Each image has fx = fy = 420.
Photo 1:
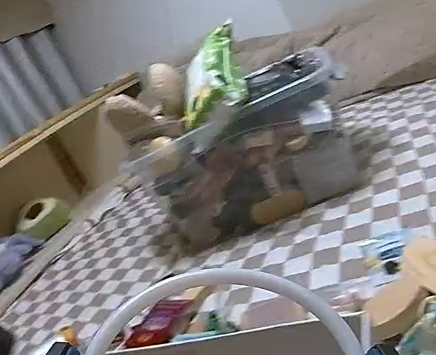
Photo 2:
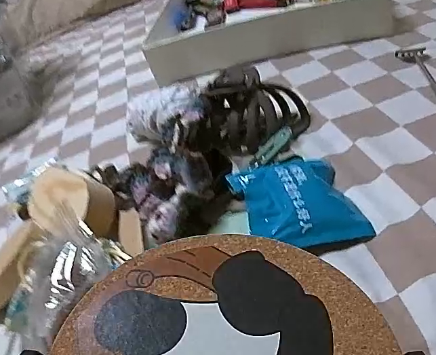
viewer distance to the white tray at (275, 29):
0.409 m
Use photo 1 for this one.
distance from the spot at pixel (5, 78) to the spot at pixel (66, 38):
0.380 m
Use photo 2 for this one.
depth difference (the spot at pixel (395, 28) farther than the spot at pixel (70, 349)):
0.313 m
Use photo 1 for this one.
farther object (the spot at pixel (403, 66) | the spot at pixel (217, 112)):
The spot at pixel (403, 66)
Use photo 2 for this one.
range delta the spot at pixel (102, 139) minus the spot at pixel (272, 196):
0.177 m
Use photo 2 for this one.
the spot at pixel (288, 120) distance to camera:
0.315 m
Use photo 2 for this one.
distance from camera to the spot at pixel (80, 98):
0.514 m
